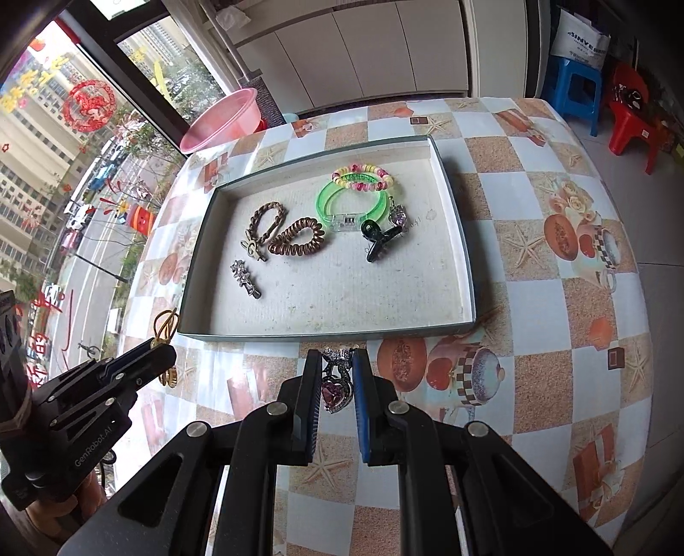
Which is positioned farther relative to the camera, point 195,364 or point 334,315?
point 195,364

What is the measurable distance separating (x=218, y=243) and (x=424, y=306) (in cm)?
26.8

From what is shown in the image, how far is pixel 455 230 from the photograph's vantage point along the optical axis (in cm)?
21.5

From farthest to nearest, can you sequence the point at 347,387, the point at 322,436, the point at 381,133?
the point at 381,133 → the point at 322,436 → the point at 347,387

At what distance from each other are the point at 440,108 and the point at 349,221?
25.3 cm

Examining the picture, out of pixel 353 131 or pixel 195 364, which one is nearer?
pixel 195 364

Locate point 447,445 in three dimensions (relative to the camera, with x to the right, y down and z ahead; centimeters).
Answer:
(3.3, 4.5, 6.3)

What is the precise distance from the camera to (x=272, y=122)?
1105 millimetres

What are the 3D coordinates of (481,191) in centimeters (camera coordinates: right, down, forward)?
(15.6, -10.8, 23.5)

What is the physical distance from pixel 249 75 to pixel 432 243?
1.342 metres

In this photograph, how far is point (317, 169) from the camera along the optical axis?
0.301m

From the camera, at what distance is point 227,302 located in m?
0.284

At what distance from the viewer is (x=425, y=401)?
0.189 m

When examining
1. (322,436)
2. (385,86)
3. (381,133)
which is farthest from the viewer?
(385,86)

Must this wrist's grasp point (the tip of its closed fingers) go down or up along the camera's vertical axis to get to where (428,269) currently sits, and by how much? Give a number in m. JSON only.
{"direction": "up", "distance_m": 0.057}

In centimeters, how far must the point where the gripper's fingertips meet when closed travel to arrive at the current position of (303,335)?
7.9

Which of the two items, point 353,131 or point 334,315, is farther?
point 353,131

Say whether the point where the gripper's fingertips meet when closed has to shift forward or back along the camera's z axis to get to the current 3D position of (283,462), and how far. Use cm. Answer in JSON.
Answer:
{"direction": "back", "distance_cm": 6.7}

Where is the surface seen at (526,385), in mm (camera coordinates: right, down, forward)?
(156, 77, 163)

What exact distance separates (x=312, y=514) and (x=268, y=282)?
23.9cm

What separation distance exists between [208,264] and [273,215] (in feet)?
0.342

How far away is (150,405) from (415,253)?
1.250 feet

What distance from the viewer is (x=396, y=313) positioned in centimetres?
22.0

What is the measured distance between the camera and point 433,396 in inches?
7.43

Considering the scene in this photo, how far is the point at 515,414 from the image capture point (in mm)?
159

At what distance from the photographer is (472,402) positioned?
6.92 inches

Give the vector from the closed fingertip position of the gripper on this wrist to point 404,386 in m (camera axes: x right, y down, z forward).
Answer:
(0.055, 0.040, 0.070)
